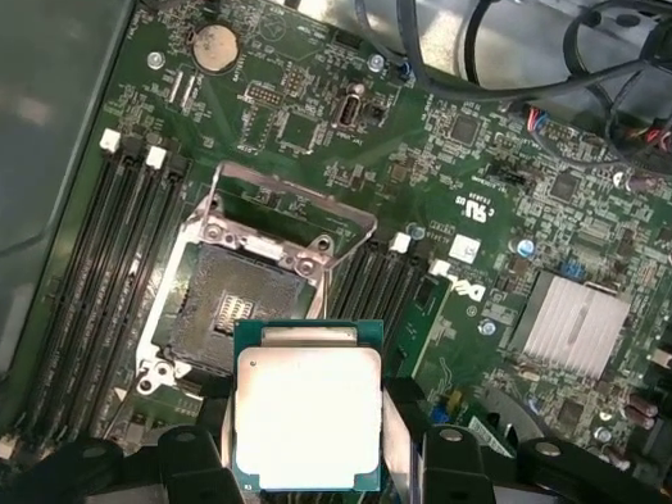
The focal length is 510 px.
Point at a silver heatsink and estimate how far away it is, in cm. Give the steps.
Pixel: (572, 321)
Endpoints: (526, 308), (614, 343)
Size in the image = √((614 - 526)² + (343 - 308)²) = 95 px
True size ≈ 4.6 cm
Depth = focal length · true size / size in the image = 510 · 4.6 / 95 = 24.7 cm
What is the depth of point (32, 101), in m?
0.166
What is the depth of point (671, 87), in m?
0.257
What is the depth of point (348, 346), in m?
0.143
